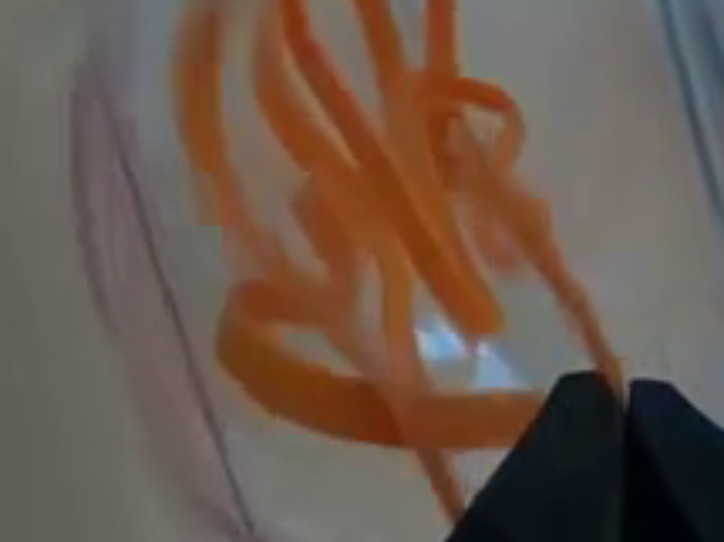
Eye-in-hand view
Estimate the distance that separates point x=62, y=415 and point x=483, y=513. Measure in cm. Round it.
I get 20 centimetres.
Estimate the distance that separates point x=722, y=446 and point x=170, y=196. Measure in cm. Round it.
I get 23 centimetres.
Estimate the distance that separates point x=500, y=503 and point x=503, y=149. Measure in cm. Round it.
I get 28 centimetres.
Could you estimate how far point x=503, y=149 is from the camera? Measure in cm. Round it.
35 centimetres or so.
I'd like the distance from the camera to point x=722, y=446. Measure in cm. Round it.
Approximately 8 centimetres.
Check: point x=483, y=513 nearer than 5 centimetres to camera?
Nope.
